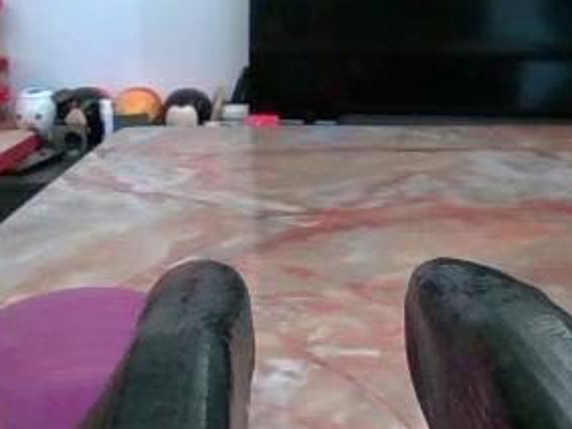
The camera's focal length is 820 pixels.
The spot at (x=102, y=235) sits sixty-three centimetres from the camera.
The image puts the spot at (x=168, y=385) at a depth of seven centimetres.
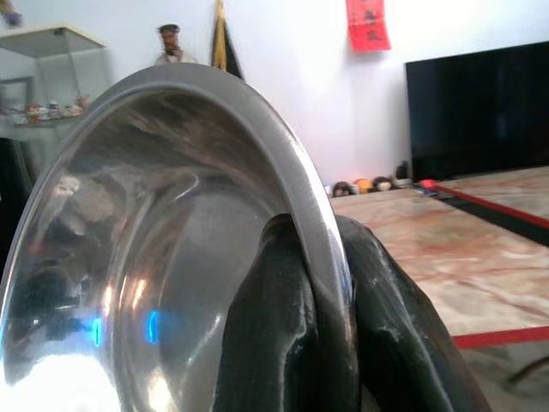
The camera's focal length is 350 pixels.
The spot at (x=87, y=201) sits fifteen centimetres from the camera.
The image puts the spot at (x=126, y=257) at a depth of sixteen centimetres.
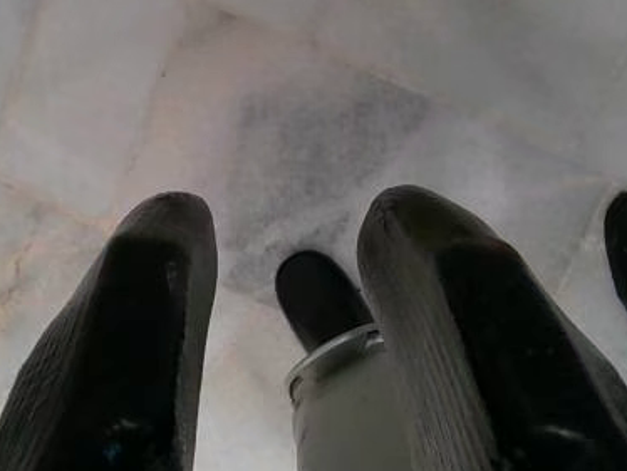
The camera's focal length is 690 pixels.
The spot at (x=584, y=307) sits sixty-eight centimetres from the camera.
The image puts the floor at pixel (x=202, y=20) at a depth of sixty-seven centimetres.
